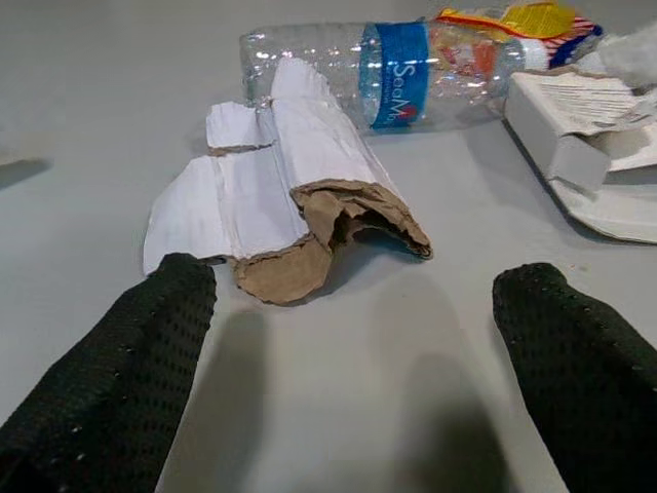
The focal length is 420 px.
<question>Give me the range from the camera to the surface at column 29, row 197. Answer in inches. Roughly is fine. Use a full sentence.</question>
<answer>The surface at column 29, row 197 lies at roughly 7 inches from the camera.</answer>
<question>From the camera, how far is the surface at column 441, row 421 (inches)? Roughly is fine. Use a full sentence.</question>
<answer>From the lens, the surface at column 441, row 421 is about 4 inches away.</answer>
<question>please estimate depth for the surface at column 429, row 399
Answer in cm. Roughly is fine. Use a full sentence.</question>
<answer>The surface at column 429, row 399 is at a depth of 11 centimetres.</answer>
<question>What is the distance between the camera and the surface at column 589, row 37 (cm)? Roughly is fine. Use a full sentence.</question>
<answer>The range from the camera to the surface at column 589, row 37 is 26 centimetres.</answer>
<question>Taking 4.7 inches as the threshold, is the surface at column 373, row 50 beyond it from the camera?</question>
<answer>Yes.</answer>
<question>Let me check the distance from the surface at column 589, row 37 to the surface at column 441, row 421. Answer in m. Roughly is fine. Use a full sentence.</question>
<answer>The Euclidean distance from the surface at column 589, row 37 to the surface at column 441, row 421 measures 0.26 metres.</answer>
